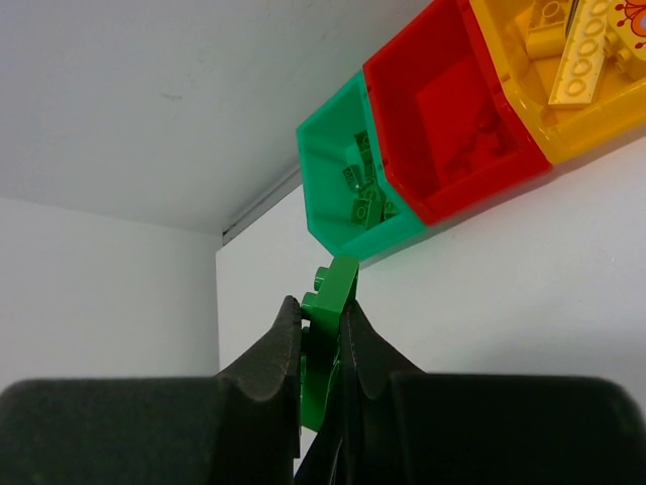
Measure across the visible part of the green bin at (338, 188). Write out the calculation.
Actual span ≈ 18.3 cm
Edges: (318, 110), (378, 253)
Span in pixels = √((378 − 318)² + (253 − 110)²) = 155 px
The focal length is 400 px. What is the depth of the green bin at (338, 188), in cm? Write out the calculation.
Distance from the camera = focal length × actual span ÷ span in pixels = 400 × 18.3 ÷ 155 = 47.2 cm
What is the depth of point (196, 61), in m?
0.484
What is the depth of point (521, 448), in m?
0.030
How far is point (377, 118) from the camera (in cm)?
39.1
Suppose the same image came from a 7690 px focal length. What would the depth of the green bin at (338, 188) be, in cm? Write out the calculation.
Distance from the camera = focal length × actual span ÷ span in pixels = 7690 × 18.3 ÷ 155 = 907.9 cm
